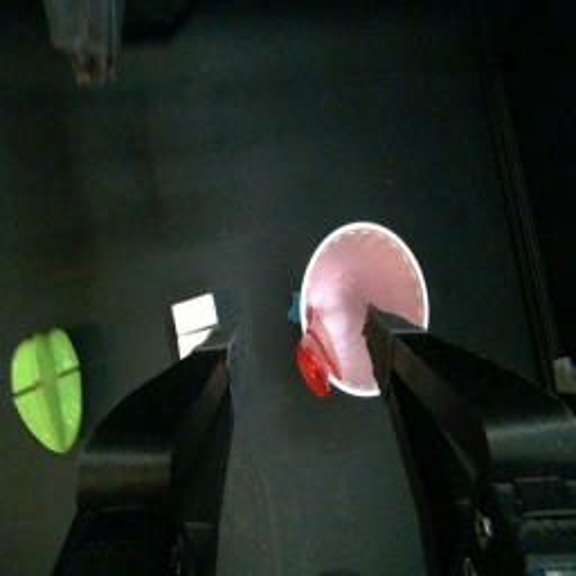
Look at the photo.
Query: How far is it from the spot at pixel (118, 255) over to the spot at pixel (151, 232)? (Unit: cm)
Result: 3.6 centimetres
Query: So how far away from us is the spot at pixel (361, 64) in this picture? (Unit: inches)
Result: 17.5 inches
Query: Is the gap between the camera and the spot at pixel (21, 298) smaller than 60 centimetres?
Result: yes
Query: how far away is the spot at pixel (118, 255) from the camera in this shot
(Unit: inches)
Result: 13.9 inches
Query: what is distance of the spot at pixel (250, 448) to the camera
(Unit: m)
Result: 0.351 metres
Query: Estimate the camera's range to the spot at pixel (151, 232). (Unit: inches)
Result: 14.2 inches
